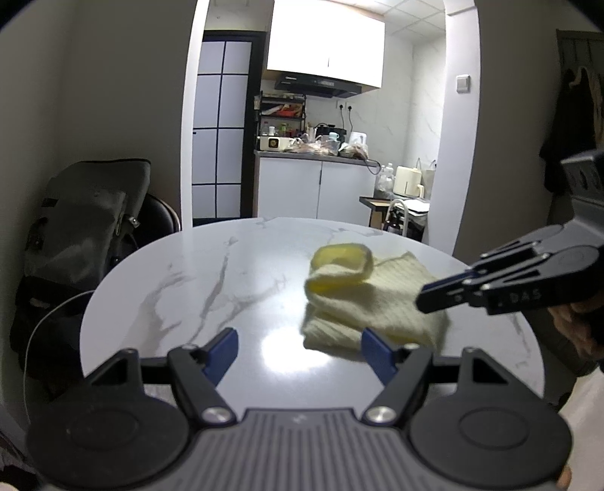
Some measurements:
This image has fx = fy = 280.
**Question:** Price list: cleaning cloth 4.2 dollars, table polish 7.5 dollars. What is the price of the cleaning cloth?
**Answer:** 4.2 dollars

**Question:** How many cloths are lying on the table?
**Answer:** One

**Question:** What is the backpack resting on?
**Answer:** A dark chair

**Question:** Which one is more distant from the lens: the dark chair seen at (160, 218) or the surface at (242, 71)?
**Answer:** The surface at (242, 71)

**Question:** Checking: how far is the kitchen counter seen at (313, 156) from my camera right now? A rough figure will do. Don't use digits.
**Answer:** Two hundred three centimetres

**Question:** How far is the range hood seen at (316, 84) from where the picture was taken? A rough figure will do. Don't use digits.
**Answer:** One hundred ninety-five centimetres

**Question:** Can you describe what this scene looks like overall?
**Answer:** A rounded white table with a marble pattern stands in a room, with a pale yellow cloth lying crumpled on it and a black gripper in the foreground. Another black gripper-like tool reaches in from the right, held by a hand. Behind the table there is a kitchen area with white cabinets, and a dark backpack sits on a chair at the left.

